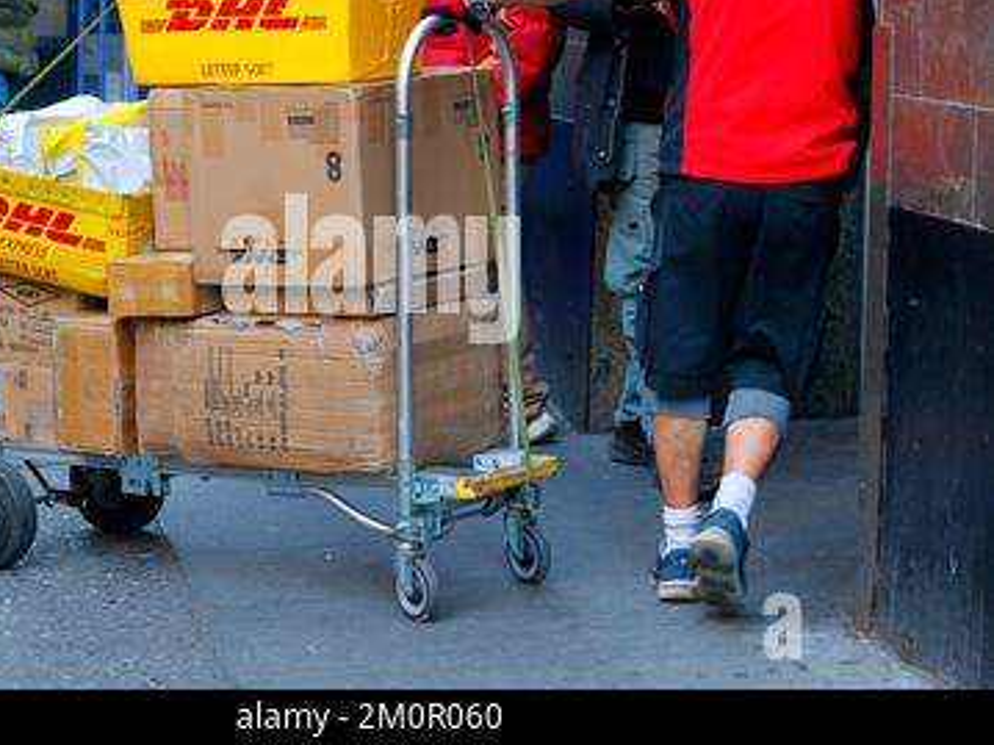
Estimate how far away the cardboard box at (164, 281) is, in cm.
1004.2
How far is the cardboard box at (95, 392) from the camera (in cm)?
1037.2
